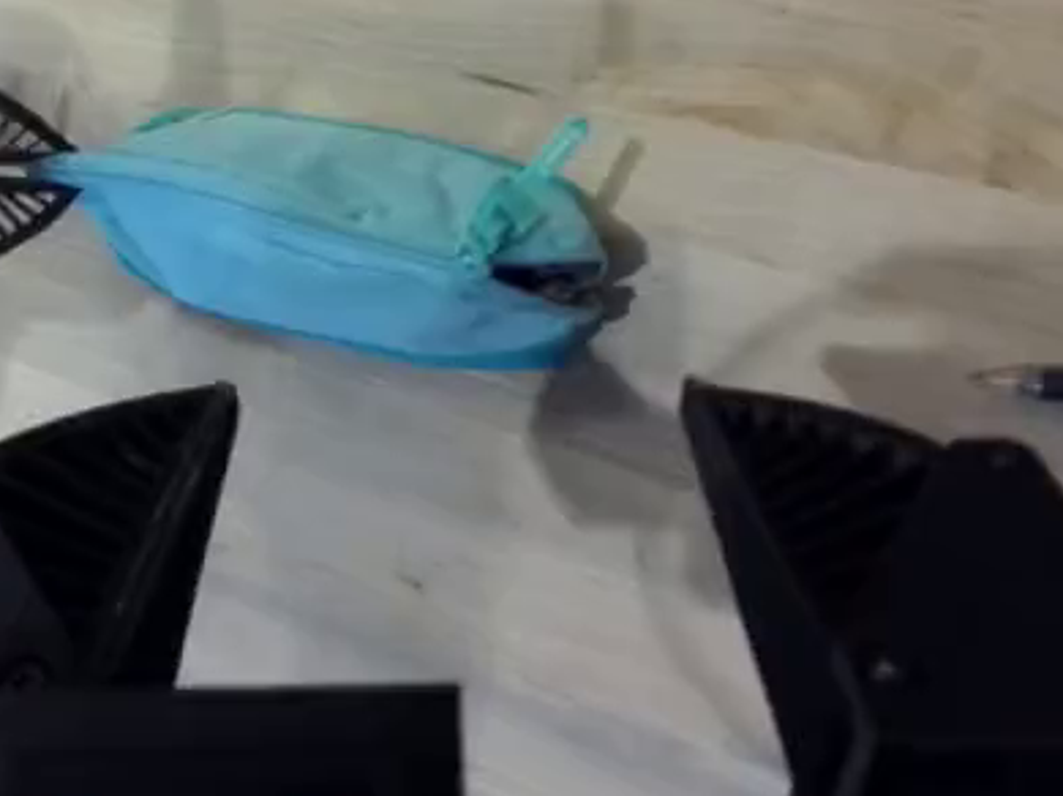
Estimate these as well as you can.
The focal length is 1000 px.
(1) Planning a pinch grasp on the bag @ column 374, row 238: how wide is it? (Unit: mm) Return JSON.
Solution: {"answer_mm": 86}
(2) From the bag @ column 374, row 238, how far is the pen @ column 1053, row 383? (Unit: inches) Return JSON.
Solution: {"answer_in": 9.2}
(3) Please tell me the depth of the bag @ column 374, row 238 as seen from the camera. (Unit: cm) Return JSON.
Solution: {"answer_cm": 33.2}
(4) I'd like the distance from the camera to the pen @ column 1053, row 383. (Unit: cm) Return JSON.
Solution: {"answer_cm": 33.4}
